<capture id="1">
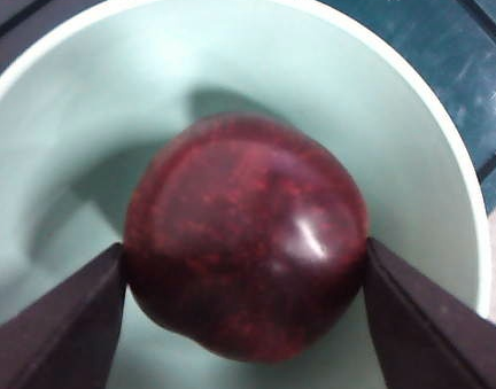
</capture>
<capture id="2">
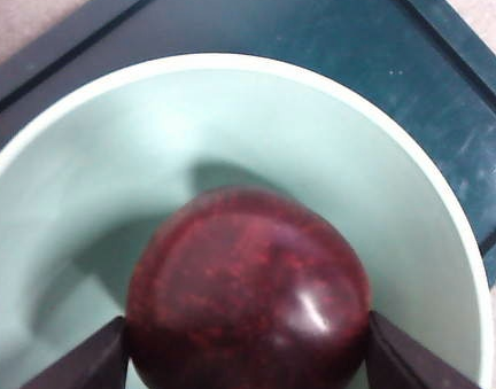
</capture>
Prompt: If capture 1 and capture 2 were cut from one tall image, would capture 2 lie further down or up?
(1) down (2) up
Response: (2)

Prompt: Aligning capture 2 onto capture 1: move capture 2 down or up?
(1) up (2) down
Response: (1)

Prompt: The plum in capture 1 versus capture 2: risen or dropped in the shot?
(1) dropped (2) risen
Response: (2)

